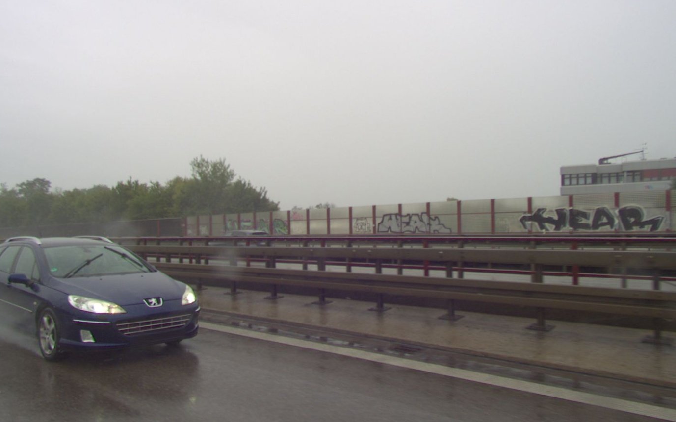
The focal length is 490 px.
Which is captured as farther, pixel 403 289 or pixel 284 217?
pixel 284 217

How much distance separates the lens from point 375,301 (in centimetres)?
913

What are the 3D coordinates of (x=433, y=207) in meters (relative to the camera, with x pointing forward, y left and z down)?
(29.78, -5.72, -0.22)

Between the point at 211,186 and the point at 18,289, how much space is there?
4112cm

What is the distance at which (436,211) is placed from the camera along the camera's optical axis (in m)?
29.8

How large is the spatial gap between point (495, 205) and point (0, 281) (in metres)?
24.5

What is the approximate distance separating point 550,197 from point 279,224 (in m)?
20.0

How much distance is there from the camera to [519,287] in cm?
651

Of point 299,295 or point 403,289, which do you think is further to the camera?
point 299,295

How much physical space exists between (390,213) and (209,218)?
63.0 ft

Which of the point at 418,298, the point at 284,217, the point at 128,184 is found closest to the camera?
the point at 418,298

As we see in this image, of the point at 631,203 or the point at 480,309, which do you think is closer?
the point at 480,309

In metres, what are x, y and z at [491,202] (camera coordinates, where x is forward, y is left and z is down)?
(27.34, -8.42, -0.45)

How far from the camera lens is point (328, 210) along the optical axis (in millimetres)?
35035

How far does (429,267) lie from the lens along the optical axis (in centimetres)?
854

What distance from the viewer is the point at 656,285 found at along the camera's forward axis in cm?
570

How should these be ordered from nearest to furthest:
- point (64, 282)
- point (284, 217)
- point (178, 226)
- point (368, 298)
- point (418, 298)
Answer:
point (64, 282) → point (418, 298) → point (368, 298) → point (284, 217) → point (178, 226)

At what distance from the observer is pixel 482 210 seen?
2777 centimetres

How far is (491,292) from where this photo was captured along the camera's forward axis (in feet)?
22.3

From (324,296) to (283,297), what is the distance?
3.34 ft

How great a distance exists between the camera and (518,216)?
26.7 meters

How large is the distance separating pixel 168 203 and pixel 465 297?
170 ft

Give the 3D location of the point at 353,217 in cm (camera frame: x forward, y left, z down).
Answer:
(3359, -101, 42)
